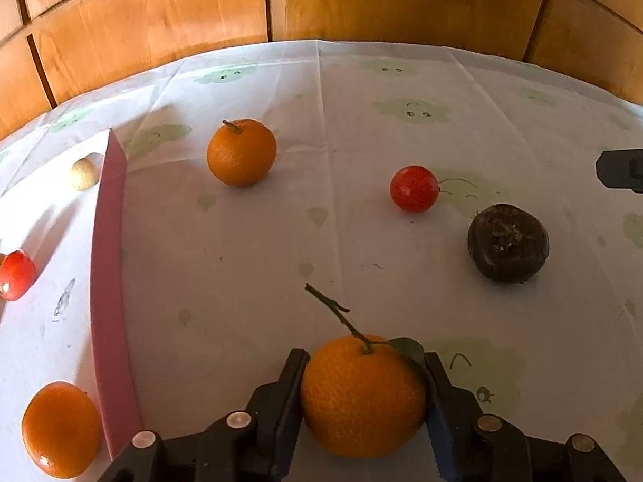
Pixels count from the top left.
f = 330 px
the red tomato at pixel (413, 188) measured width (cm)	2.6
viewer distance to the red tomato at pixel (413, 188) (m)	0.161
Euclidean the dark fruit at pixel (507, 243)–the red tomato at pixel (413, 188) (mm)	55
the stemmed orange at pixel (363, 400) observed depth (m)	0.082
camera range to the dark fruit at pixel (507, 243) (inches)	5.6
